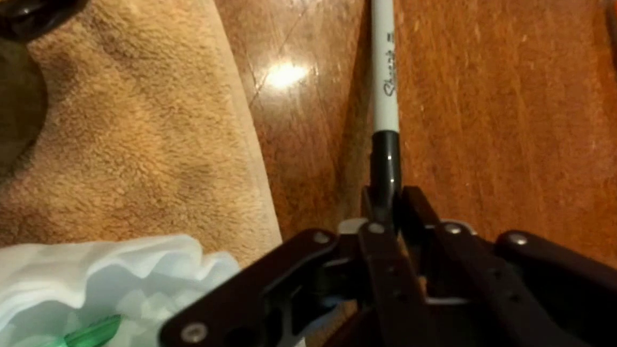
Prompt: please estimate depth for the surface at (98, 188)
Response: It's 16.8 cm away.

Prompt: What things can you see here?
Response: A Sharpie marker, a tan towel, a wooden surface, a white ruffled item with something green in it, a dark object at the upper left, and a black gripper

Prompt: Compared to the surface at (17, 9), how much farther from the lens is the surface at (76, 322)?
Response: About 4.4 cm.

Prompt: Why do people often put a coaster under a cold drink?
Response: It catches the moisture that drips down the glass so it doesn't leave a ring on the table.

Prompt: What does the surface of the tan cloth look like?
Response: Fuzzy, looped terry texture

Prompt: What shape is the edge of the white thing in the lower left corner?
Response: Wavy and ruffled

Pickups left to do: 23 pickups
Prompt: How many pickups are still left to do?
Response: 23 pickups

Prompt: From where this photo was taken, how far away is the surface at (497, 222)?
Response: Close to 23.7 cm.

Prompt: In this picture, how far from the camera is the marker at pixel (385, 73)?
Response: Estimated at 18.5 cm.

